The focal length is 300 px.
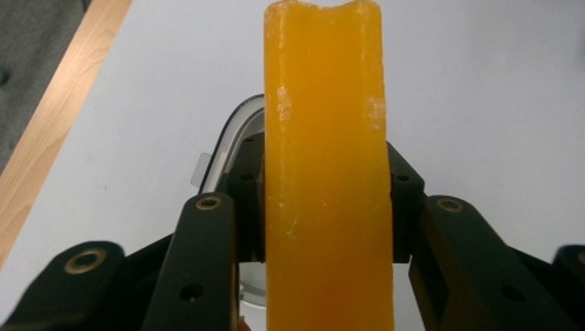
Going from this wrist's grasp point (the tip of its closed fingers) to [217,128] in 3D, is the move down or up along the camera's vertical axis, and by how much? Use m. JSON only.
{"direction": "up", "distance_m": 0.026}

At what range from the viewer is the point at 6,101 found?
1.05m

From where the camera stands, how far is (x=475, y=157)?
0.23 m

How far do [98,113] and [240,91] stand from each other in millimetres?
128

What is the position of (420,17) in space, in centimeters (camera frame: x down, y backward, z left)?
(-12.5, -25.0, -10.7)

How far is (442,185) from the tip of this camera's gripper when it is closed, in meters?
0.16

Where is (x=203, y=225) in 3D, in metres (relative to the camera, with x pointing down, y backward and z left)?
(0.014, -0.068, 0.020)

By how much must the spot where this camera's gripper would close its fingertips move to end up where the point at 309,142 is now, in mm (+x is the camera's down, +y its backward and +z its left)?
(-1, 30, 0)

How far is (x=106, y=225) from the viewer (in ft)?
0.79

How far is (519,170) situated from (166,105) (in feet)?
0.94

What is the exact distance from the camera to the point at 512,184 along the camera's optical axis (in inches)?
8.61

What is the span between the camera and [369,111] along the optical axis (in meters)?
0.08

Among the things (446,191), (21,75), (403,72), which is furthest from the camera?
(21,75)

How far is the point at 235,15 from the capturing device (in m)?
0.27

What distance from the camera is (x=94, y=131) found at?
0.26m

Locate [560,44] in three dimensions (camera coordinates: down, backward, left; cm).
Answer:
(-9.6, -23.6, -21.2)

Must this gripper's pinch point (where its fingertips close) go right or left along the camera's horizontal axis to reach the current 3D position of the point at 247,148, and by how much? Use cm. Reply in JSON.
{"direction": "left", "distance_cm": 2.0}

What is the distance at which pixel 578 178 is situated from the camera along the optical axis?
216mm

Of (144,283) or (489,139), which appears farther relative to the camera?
(489,139)

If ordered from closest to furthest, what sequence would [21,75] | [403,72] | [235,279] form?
[235,279], [403,72], [21,75]

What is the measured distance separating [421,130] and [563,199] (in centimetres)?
11.0

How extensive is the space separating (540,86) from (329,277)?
0.26 metres

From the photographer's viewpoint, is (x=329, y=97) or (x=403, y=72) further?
(x=403, y=72)

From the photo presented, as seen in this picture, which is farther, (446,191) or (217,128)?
(217,128)

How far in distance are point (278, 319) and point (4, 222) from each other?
322mm

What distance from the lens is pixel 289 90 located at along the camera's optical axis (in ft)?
0.26

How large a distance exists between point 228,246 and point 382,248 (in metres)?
0.04
